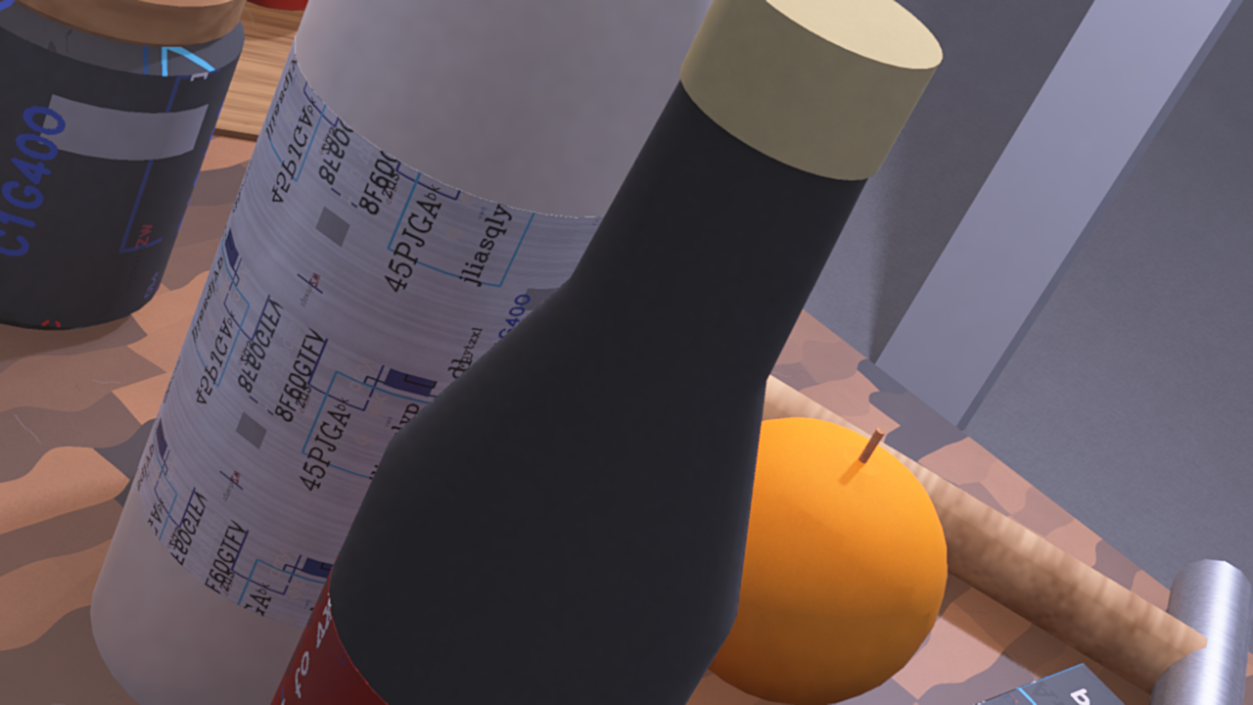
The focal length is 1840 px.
Question: closer one? the spot at (853,479) / the spot at (277,495)
Answer: the spot at (277,495)

Question: Let me check the distance from the spot at (853,479) to the spot at (708,51).
Answer: roughly 0.248 m

Question: Is the spot at (141,123) or is the spot at (443,543) the farther one from the camera?
Answer: the spot at (141,123)

Question: Depth estimate for the spot at (708,51), please.
Answer: roughly 0.236 m

Question: Distance of the spot at (482,675) from the lens?
Answer: roughly 0.262 m

Question: the camera and the spot at (686,651) less than 0.5 m apart? (Y/N)
Answer: Y

Question: What is the true 3D distance from the spot at (443,543) to the spot at (141,123)?
Answer: roughly 0.240 m

